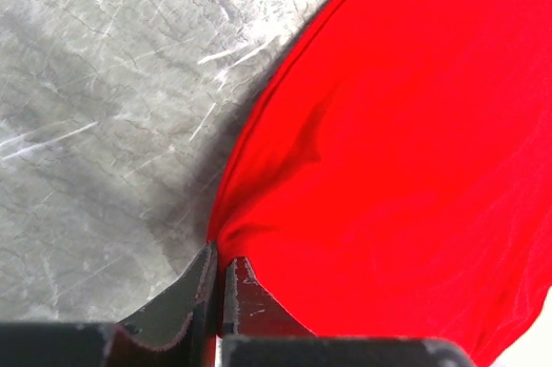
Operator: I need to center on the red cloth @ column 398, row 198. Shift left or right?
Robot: Right
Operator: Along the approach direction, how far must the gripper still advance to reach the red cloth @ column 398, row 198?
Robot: About 106 millimeters
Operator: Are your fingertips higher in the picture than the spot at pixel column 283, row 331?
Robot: Yes
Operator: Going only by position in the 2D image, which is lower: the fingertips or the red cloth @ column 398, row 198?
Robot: The fingertips
